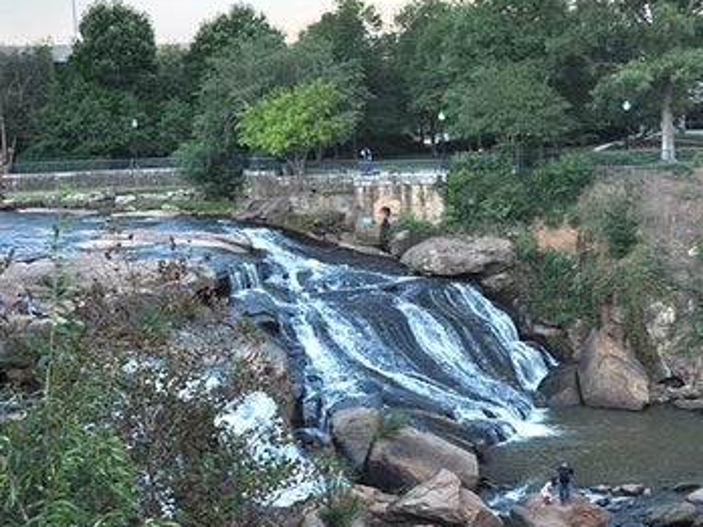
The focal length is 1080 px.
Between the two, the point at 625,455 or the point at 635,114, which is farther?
the point at 635,114

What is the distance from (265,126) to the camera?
2000 inches

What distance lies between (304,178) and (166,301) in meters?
35.7

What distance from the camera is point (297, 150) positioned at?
2058 inches

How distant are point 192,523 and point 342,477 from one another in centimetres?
1147

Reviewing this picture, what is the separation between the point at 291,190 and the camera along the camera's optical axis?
4982cm

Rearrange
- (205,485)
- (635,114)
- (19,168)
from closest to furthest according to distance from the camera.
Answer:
1. (205,485)
2. (635,114)
3. (19,168)

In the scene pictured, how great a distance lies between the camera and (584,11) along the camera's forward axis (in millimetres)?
45402

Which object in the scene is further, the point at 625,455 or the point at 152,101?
the point at 152,101

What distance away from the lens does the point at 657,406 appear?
32994 mm

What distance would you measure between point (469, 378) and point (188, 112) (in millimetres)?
38916

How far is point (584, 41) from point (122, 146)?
106 feet

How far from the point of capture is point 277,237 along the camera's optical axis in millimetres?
44790

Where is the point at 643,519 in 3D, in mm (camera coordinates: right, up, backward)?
(6655, -5849, -24046)

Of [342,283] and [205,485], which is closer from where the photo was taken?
[205,485]

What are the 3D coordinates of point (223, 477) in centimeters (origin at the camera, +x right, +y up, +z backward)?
(-149, -249, -1263)

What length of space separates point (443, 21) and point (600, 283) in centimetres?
2563

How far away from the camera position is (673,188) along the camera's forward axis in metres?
40.5

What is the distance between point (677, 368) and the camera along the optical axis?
3463 cm

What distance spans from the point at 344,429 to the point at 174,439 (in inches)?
594

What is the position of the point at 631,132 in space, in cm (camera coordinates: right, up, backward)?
(1564, 734, -6007)

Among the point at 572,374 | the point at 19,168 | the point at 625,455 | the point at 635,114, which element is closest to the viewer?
the point at 625,455

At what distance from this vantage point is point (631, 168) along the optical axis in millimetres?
41948
